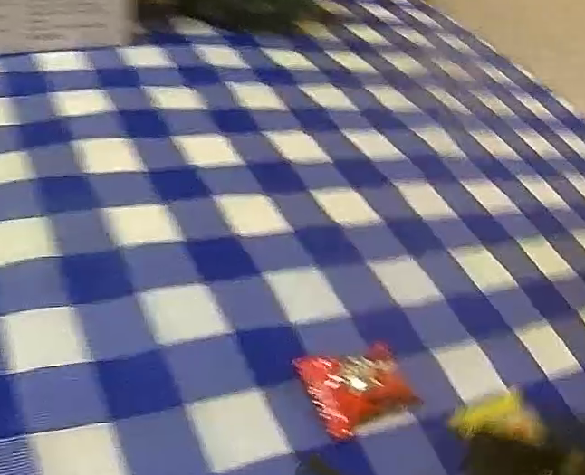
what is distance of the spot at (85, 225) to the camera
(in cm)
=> 28.1 cm
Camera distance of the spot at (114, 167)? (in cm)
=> 32.0 cm
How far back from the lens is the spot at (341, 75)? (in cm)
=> 48.2 cm
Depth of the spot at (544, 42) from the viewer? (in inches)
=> 24.1 in
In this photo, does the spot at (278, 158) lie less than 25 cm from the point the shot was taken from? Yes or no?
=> no
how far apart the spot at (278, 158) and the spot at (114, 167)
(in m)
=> 0.091 m
